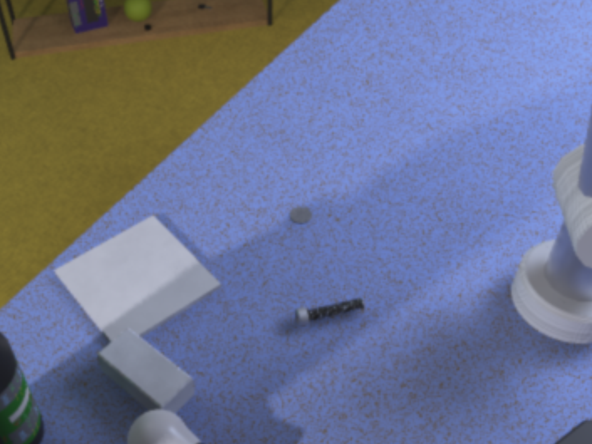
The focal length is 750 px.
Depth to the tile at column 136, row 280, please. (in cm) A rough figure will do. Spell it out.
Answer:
sixty-five centimetres
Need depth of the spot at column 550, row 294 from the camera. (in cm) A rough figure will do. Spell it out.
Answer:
sixty-two centimetres
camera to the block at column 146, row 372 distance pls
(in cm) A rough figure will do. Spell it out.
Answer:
fifty-seven centimetres
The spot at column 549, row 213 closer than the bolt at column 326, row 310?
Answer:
no
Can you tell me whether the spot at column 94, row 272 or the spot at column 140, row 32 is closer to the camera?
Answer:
the spot at column 94, row 272
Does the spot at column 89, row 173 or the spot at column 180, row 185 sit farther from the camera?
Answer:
the spot at column 89, row 173
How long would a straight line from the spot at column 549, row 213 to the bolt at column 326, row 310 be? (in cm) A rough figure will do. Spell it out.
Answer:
twenty-five centimetres
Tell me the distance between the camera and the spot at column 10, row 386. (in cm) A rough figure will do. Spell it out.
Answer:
forty-nine centimetres
